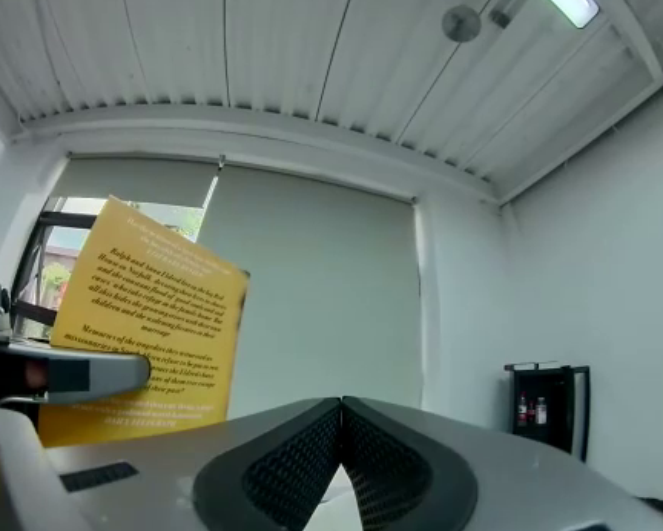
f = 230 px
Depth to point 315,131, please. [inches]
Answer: 72.0 inches
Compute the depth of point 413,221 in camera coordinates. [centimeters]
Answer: 209.2 centimeters
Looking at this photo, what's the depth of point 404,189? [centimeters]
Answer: 209.3 centimeters
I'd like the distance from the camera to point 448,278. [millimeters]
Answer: 1726 millimeters
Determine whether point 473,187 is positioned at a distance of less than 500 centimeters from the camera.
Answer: yes
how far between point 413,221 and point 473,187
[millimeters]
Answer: 792 millimeters
